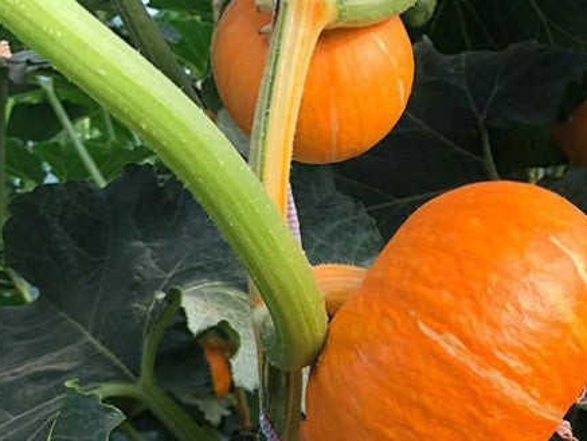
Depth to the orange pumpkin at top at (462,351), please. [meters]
0.721 m.
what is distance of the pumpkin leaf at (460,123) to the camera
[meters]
1.190 m.
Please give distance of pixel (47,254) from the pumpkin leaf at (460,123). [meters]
0.302 m.
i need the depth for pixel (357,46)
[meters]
0.860 m.
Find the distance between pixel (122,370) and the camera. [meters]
1.049 m.
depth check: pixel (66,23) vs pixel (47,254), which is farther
Pixel (47,254).
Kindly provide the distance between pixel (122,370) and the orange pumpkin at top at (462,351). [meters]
0.371 m.
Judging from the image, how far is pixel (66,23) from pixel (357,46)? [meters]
0.231 m.
